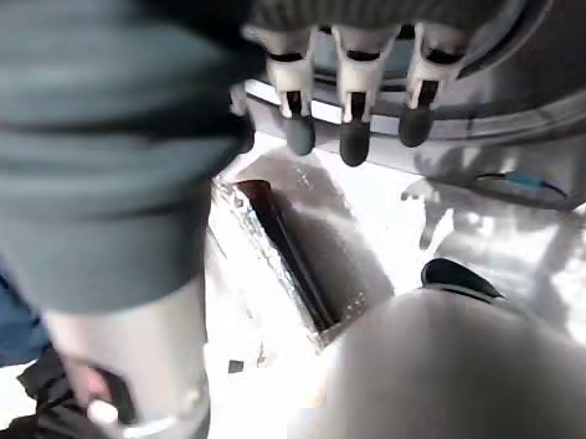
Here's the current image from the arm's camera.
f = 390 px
Measured from the camera, pixel (x=415, y=143) is 7 in away.
Seen from the camera, pixel (x=86, y=323) lies at a depth of 3 in.
The distance between the lens and pixel (x=114, y=418) is 3 in.
The distance from the camera to pixel (x=329, y=375) is 6 in.
